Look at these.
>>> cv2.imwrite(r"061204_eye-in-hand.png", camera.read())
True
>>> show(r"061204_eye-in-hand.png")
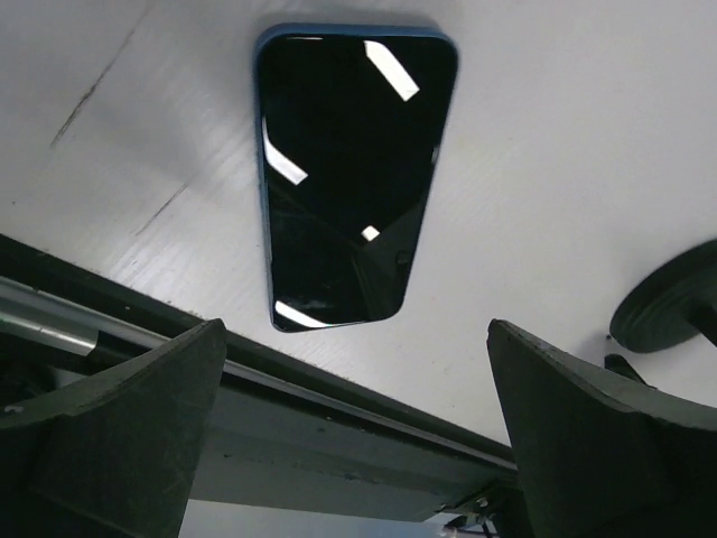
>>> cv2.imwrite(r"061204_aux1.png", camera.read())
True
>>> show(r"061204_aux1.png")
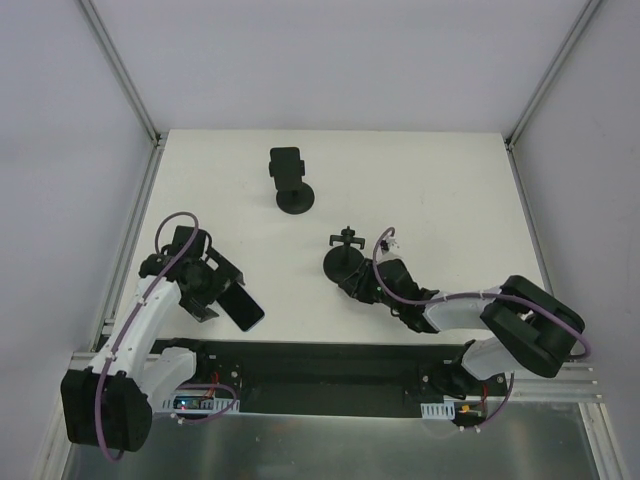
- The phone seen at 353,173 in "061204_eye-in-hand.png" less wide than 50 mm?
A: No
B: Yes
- A: No
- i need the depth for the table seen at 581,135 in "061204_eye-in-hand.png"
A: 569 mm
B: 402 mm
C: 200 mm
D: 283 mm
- C: 200 mm
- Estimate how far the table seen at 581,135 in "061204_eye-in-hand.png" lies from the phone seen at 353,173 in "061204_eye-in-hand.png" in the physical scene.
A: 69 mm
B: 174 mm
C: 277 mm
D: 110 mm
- D: 110 mm
